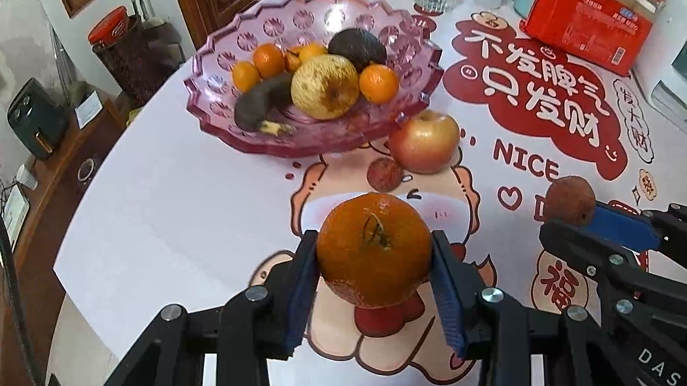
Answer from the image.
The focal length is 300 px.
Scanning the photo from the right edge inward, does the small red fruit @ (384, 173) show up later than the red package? yes
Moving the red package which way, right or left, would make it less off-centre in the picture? left
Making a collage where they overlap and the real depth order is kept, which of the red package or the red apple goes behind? the red package
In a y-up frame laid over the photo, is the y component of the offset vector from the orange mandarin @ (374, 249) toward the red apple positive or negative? positive
